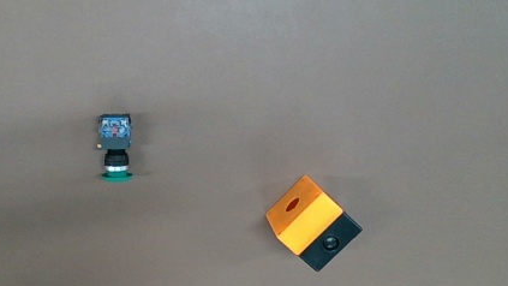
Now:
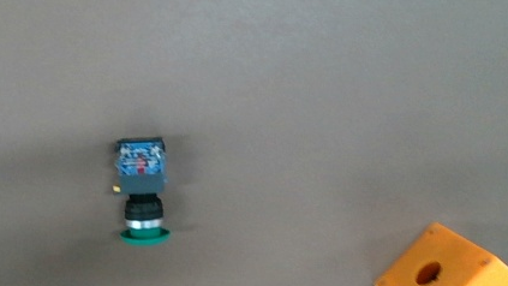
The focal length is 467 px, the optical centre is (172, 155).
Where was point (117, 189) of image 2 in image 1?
[99, 146]
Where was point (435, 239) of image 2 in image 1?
[302, 184]
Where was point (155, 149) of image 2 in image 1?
[124, 121]
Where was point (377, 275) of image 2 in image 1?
[268, 208]
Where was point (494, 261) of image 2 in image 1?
[321, 194]
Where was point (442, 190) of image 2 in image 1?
[310, 154]
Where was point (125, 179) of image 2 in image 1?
[104, 140]
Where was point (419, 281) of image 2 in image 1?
[287, 209]
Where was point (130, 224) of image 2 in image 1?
[107, 168]
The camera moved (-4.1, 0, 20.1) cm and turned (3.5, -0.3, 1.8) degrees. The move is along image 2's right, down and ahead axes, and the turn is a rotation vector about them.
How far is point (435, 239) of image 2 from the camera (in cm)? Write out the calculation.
Match in image 1: (302, 184)
Lens distortion: small
Without the rotation = (302, 184) rotated by (-3.5, 0.3, -1.8) degrees = (307, 209)
Disparity in x = 307 - 435 = -128 px
Pixels from centre = 307 - 172 = 135 px
Depth = (focal length * move right - pixels from centre * move ahead) / disparity = (467 * (-4.1) - 135 * 20.1) / (-128) = (-1914.7 - 2713.5) / (-128) = -4628.2 / (-128) = 36.2 cm
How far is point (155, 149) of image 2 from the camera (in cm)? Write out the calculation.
Match in image 1: (124, 121)
Lens distortion: small
Without the rotation = (124, 121) rotated by (-3.5, 0.3, -1.8) degrees = (126, 151)
Disparity in x = 126 - 155 = -29 px
Pixels from centre = 126 - 172 = -46 px
Depth = (focal length * move right - pixels from centre * move ahead) / disparity = (467 * (-4.1) - (-46) * 20.1) / (-29) = (-1914.7 - (-924.6)) / (-29) = -990.1 / (-29) = 34.1 cm
